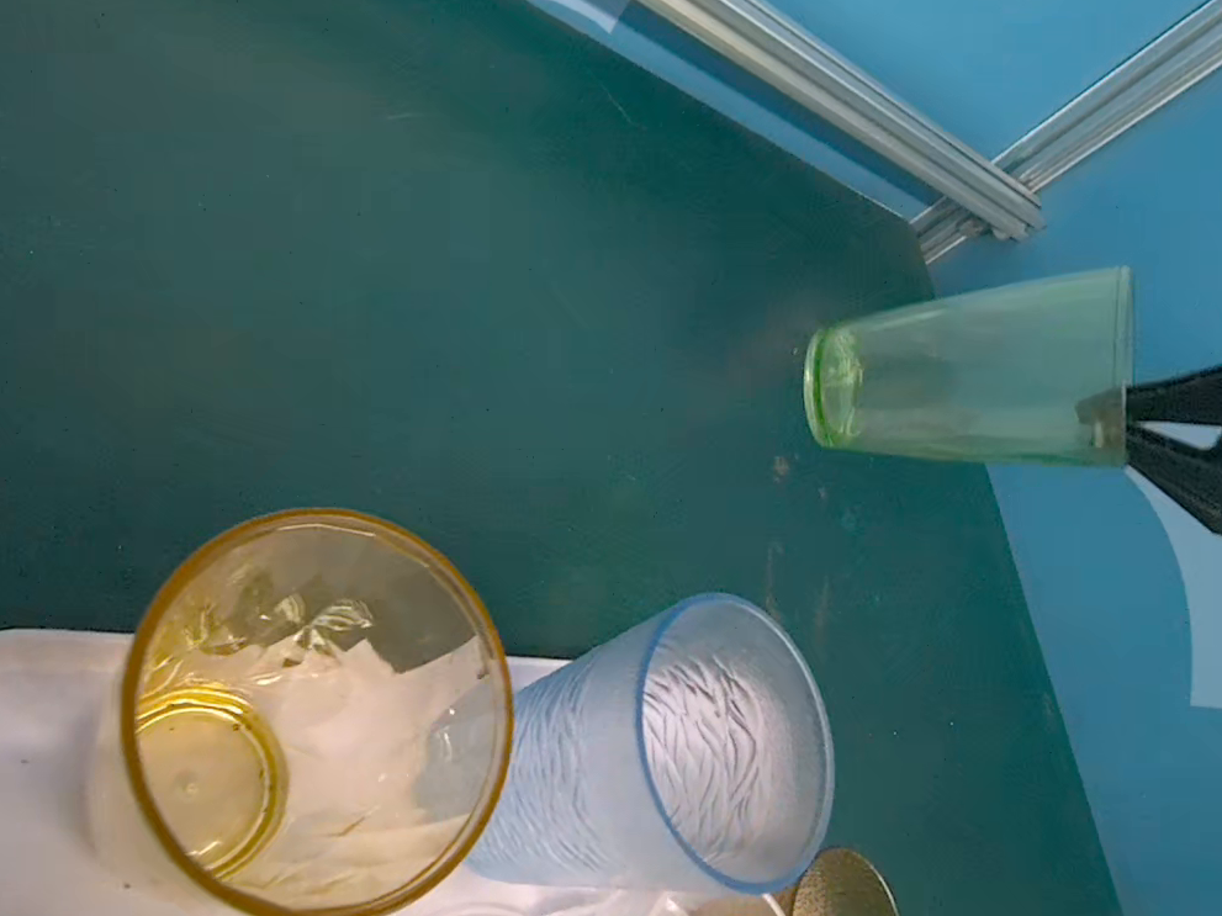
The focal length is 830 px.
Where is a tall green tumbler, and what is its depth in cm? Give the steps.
Position in the image: (996, 372)
Endpoints: (806, 355), (1131, 367)
Span in the image = sqrt((1131 - 806)**2 + (367 - 355)**2) = 325 px
Actual span ~ 15.3 cm
Depth = focal length * actual span / span in the image = 830 * 15.3 / 325 = 39.1 cm
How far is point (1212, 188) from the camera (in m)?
0.68
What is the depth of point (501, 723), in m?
0.20
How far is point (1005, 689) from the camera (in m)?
0.63
